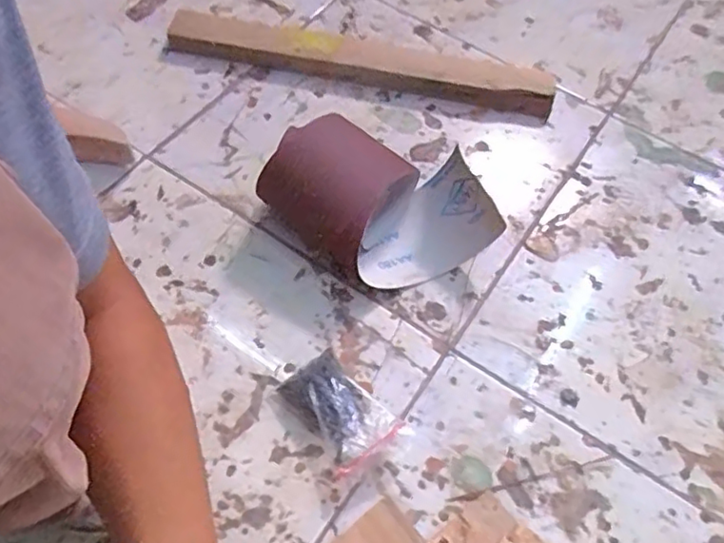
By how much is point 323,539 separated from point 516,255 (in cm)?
34.5

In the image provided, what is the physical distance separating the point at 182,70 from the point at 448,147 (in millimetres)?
341

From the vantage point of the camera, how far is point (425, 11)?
862mm

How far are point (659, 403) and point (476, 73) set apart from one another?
1.421 ft

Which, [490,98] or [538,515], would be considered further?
[490,98]

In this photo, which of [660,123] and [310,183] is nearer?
[310,183]

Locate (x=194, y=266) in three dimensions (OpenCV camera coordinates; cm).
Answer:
(-17.1, -0.5, 64.3)

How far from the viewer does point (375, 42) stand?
0.819 meters

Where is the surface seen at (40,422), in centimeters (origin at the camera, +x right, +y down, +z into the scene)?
(-9.8, 4.6, 19.1)

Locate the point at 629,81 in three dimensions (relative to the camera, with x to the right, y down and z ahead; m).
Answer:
(0.344, -0.245, 0.808)

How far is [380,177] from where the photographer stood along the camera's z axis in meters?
0.617

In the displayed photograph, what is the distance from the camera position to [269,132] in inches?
29.34

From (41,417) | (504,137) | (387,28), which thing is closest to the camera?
(41,417)

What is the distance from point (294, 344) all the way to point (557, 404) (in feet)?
0.839

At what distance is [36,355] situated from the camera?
0.187 metres

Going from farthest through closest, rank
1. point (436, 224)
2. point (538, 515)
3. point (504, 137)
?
point (504, 137) > point (436, 224) > point (538, 515)

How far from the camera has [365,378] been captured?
59.8 centimetres

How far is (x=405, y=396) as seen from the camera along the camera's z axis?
59.0cm

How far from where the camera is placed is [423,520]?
0.532 m

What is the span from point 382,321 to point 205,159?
0.282 metres

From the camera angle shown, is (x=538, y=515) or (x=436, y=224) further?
(x=436, y=224)

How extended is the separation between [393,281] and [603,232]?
0.251 metres

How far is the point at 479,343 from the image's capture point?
0.618 metres
